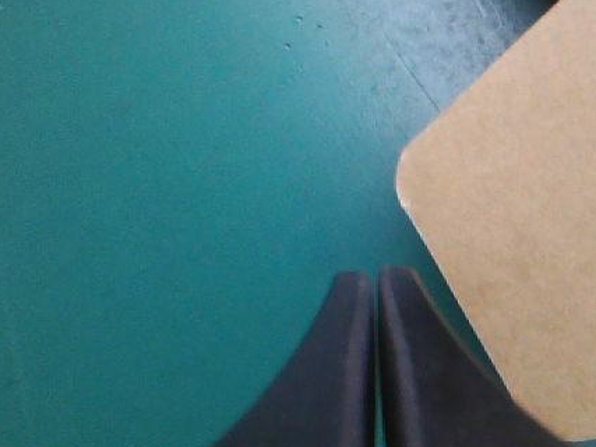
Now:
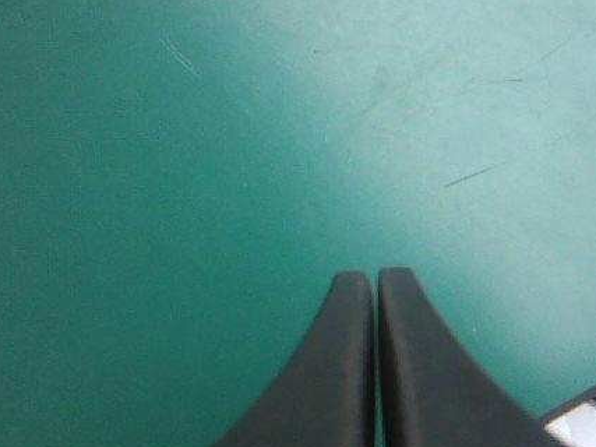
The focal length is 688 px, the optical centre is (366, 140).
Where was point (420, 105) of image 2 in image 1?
out of view
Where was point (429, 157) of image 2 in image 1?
out of view
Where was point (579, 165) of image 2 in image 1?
out of view
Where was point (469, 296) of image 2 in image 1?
out of view
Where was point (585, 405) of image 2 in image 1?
out of view
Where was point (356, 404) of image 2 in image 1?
on the gripper
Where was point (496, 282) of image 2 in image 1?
out of view
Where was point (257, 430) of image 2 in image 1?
on the gripper
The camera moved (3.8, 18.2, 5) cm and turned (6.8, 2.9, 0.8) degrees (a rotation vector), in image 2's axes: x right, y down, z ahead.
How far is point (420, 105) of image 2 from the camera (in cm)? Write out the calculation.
In image 1: out of view, so can't triangulate
Depth ~ 21.4 cm
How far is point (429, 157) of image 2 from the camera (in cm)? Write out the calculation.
In image 1: out of view, so can't triangulate
Depth ~ 21.0 cm
